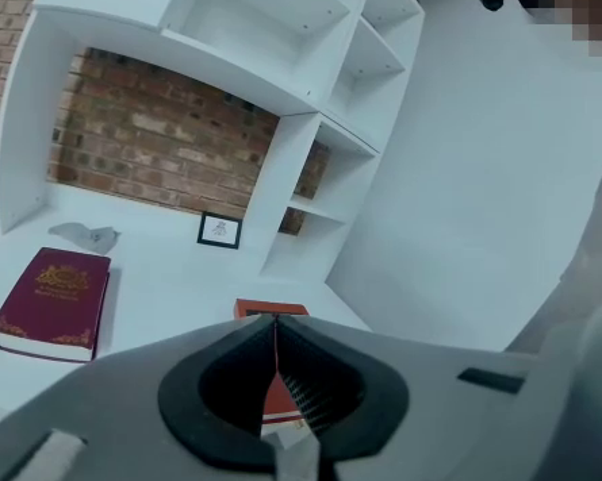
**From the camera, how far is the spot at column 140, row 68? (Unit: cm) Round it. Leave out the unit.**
38

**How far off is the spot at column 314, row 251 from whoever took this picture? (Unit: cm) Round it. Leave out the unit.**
82

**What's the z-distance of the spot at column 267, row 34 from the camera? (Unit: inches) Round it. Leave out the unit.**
19

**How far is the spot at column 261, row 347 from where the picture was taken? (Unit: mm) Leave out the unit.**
95

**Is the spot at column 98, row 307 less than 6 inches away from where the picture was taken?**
No.

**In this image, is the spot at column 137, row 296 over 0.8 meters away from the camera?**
No.

